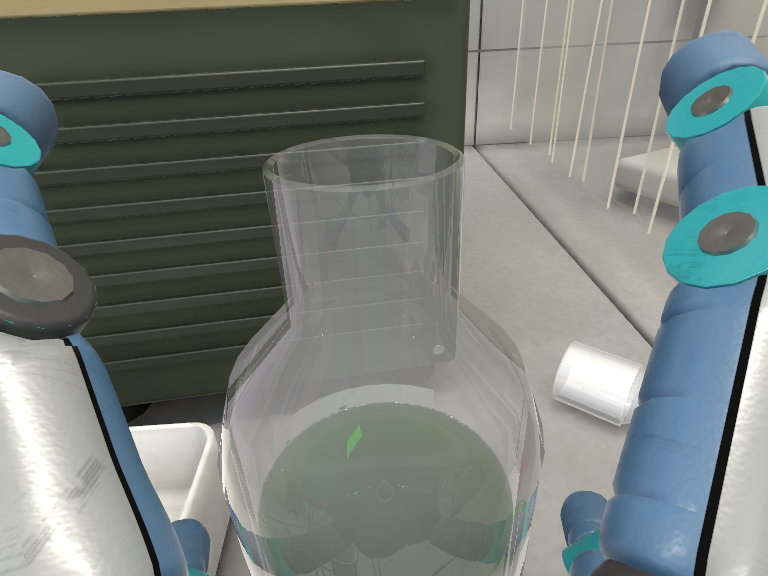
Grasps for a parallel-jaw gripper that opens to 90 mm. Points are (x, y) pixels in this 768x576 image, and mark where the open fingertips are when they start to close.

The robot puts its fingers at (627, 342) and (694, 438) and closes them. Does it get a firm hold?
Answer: No

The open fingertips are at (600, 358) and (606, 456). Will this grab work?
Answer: Yes

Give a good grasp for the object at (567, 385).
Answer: [[527, 383], [658, 433]]

